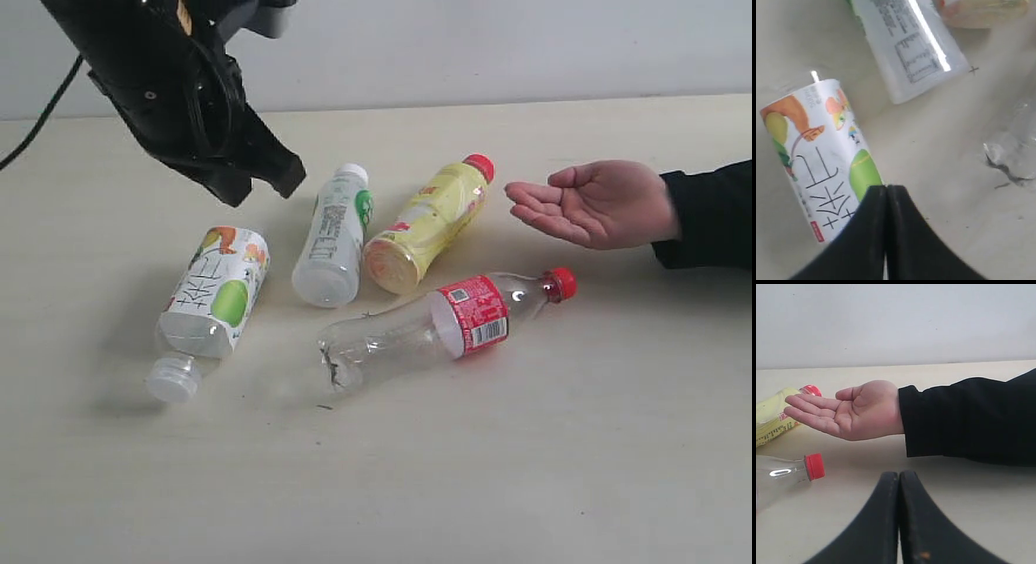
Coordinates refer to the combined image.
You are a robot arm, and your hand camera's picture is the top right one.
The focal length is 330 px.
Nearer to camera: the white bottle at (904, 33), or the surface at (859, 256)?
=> The surface at (859, 256).
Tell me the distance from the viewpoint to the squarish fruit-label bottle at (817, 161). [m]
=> ~0.234 m.
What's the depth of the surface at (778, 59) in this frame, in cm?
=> ~29.2 cm.
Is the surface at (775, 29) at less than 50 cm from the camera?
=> Yes.
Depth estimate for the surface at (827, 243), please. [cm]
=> ~24.3 cm.
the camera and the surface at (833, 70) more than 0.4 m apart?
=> No.
